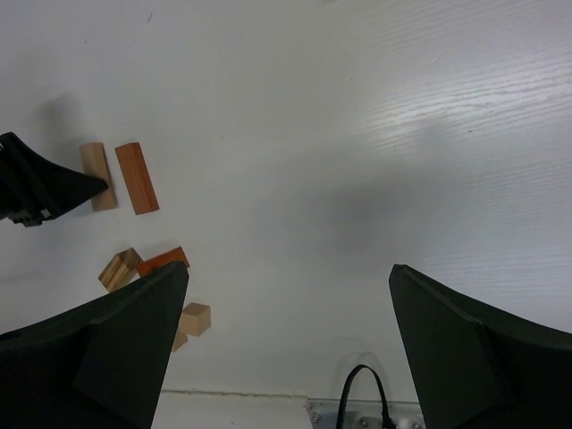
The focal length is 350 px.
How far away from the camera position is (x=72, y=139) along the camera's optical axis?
0.485m

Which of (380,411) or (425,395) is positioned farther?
(380,411)

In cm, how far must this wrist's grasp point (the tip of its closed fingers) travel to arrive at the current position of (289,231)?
25.1

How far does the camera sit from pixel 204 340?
48.4cm

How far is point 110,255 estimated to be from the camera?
0.511m

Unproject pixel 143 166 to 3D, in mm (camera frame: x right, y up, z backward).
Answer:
(-190, 67, -447)

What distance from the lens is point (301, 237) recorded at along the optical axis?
39.5 centimetres

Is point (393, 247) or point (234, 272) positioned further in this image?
point (234, 272)

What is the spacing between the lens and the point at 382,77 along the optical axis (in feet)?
1.075

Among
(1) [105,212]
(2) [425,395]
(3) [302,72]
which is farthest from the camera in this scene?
(1) [105,212]

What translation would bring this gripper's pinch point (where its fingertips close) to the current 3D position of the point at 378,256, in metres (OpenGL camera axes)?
(0.093, -0.019, -0.220)

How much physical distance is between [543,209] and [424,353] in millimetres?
272

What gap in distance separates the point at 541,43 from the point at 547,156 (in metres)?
0.092

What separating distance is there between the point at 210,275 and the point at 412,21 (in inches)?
14.09

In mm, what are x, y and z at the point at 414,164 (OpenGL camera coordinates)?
(116, 52, -336)

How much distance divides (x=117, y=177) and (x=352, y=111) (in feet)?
1.066

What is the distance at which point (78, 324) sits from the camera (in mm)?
80

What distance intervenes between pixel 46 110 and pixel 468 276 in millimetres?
578

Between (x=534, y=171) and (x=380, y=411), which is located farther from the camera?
(x=380, y=411)

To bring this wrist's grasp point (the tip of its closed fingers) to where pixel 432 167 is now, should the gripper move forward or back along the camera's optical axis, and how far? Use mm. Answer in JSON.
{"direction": "forward", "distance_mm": 182}

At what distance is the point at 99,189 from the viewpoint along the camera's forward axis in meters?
0.452

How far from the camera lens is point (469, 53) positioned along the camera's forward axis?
0.299 metres

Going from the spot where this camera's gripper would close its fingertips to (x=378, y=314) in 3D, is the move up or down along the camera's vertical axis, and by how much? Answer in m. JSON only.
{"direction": "down", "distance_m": 0.083}

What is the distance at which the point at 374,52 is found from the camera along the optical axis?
12.80 inches

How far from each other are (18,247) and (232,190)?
0.436 metres

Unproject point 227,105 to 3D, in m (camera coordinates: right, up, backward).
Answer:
(-0.072, 0.126, -0.390)

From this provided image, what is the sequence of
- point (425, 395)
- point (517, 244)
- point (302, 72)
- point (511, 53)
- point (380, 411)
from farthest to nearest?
1. point (380, 411)
2. point (302, 72)
3. point (517, 244)
4. point (511, 53)
5. point (425, 395)
